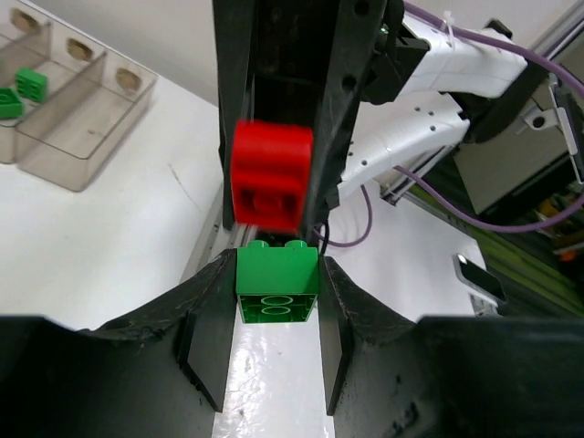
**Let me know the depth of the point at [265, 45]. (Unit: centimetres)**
19.0

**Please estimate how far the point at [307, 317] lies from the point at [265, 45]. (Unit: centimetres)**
14.1

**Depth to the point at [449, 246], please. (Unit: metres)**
0.857

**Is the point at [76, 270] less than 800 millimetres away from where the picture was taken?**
Yes.

